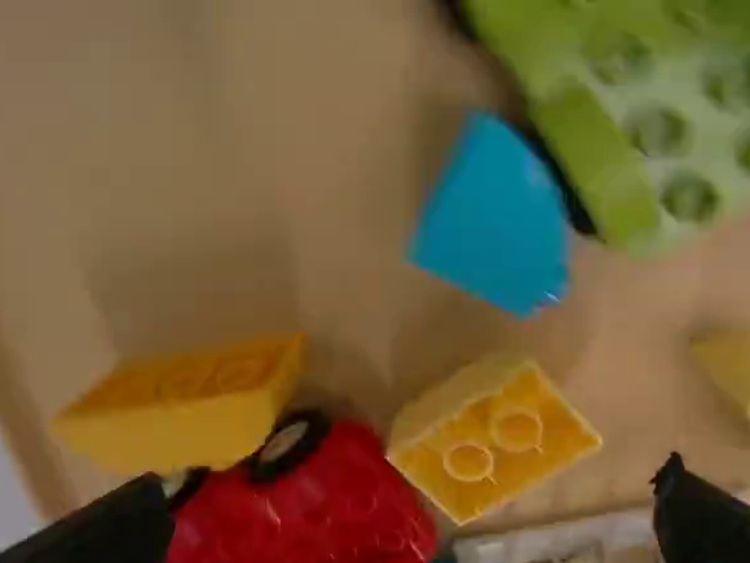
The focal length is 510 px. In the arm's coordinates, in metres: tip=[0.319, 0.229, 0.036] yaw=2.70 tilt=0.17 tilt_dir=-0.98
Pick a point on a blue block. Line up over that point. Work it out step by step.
Blue block: pixel (490, 236)
Where the gripper would land: (438, 372)
Error right in the picture ≈ 0.012 m
Error up in the picture ≈ 0.044 m
Picture right, in the arm's axes = (cos(yaw), sin(yaw)) = (cos(2.70), sin(2.70)) = (-0.904, 0.427)
Picture up, in the arm's axes = (-sin(yaw), cos(yaw)) = (-0.427, -0.904)
Move = error right × picture right + error up × picture up = 0.012 × (-0.904, 0.427) + 0.044 × (-0.427, -0.904) = (-0.030, -0.035) m
Target = tip + move = (0.319, 0.229) + (-0.030, -0.035) = (0.289, 0.194) m
Length of the move = √((-0.030)² + (-0.035)²) = 0.046 m
Lined up already (within 0.02 m)? 0.046 ≥ 0.02, so no
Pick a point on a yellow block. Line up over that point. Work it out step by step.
Yellow block: pixel (164, 414)
Where the gripper would land: (438, 372)
Error right in the picture ≈ -0.067 m
Error up in the picture ≈ -0.002 m
Picture right, in the arm's axes = (cos(yaw), sin(yaw)) = (cos(2.70), sin(2.70)) = (-0.904, 0.427)
Picture up, in the arm's axes = (-sin(yaw), cos(yaw)) = (-0.427, -0.904)
Move = error right × picture right + error up × picture up = -0.067 × (-0.904, 0.427) + (-0.002) × (-0.427, -0.904) = (0.061, -0.027) m
Target = tip + move = (0.319, 0.229) + (0.061, -0.027) = (0.380, 0.202) m
Length of the move = √(0.061² + (-0.027)²) = 0.067 m
Lined up already (within 0.02 m)? 0.067 ≥ 0.02, so no
